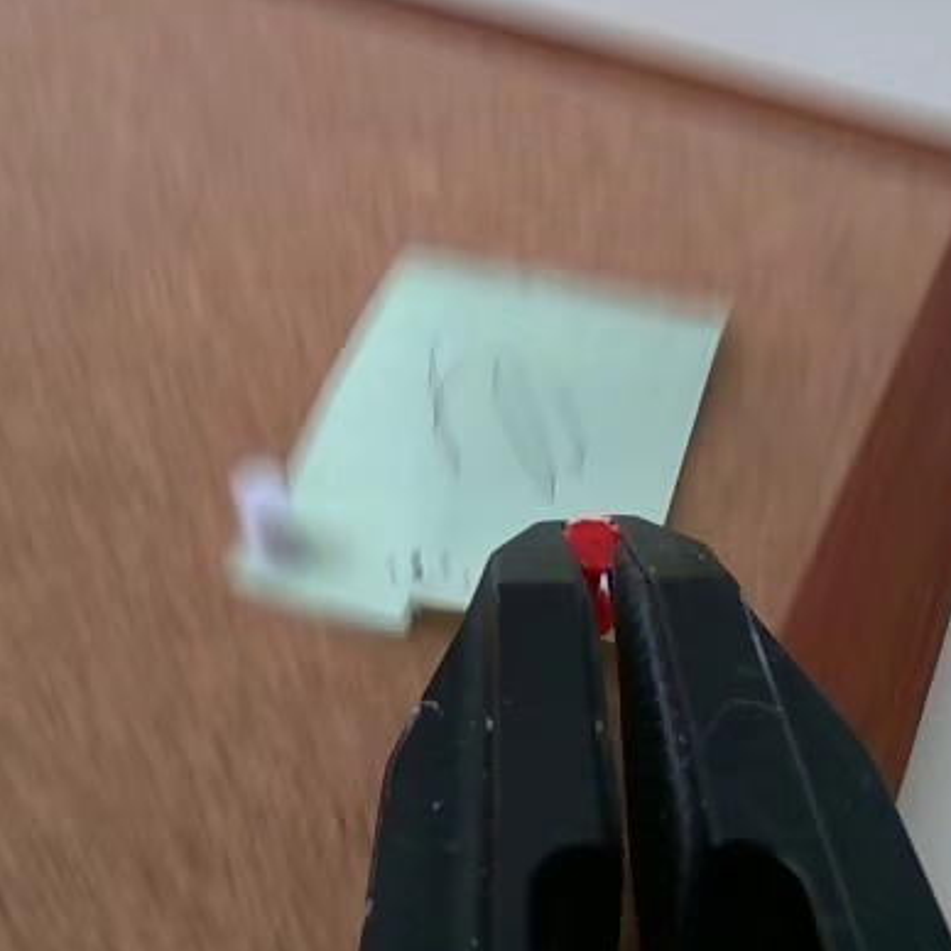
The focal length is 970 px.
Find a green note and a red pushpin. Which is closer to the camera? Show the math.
Green note: at (498, 398), depth ~ 14.0 cm
Red pushpin: at (591, 538), depth ~ 9.6 cm
Depths: 9.6 < 14.0
Closer to the camera: red pushpin
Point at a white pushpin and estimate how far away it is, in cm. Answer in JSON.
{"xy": [261, 491], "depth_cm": 12.7}
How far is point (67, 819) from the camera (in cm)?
9.6
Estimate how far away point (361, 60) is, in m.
0.220
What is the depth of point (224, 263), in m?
0.162
